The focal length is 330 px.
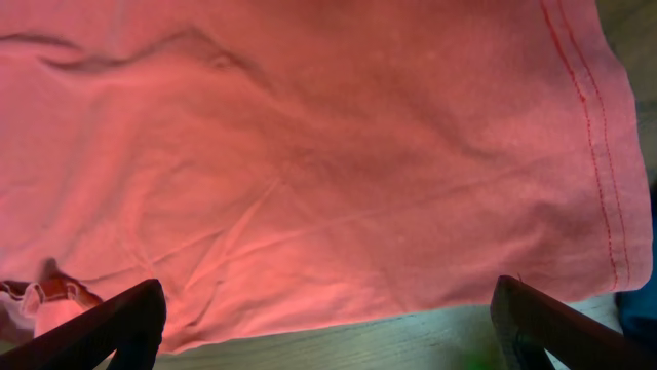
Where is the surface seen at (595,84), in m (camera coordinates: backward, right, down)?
(-0.154, 0.126, -0.046)

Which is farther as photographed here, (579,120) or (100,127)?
(100,127)

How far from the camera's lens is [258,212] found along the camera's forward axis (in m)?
0.24

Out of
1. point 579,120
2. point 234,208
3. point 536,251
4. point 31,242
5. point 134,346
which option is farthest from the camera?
point 31,242

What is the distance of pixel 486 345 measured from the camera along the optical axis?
0.731ft

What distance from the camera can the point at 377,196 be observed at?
0.679 feet

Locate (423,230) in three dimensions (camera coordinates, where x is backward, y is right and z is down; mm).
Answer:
(-205, 60, 29)

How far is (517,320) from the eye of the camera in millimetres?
83

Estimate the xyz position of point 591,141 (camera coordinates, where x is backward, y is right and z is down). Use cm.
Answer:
(-16.3, 13.2, -2.1)

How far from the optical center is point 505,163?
0.18 metres

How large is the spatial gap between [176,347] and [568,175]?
0.35m

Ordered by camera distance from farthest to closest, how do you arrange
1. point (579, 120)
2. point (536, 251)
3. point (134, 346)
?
point (536, 251)
point (579, 120)
point (134, 346)

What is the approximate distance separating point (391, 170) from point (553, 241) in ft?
0.32

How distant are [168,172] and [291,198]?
101 mm

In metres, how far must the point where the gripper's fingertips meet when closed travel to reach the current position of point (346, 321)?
0.17

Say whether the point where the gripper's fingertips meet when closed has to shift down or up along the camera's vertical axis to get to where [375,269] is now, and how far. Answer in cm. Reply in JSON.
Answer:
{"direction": "down", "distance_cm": 2.4}

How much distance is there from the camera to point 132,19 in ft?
0.71

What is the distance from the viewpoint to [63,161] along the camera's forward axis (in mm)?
285

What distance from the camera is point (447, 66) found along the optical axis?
0.17 metres

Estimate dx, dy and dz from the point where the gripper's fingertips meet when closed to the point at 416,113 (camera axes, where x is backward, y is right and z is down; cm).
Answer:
(-8.8, 5.0, -7.3)

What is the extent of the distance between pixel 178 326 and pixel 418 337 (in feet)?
0.72

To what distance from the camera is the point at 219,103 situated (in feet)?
0.71

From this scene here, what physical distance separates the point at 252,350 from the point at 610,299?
0.880 feet

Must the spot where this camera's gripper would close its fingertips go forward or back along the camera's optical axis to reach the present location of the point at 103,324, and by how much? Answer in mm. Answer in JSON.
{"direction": "back", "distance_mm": 24}

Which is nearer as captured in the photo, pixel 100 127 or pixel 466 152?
pixel 466 152

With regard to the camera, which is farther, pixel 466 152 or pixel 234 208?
pixel 234 208

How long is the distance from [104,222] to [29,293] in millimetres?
195
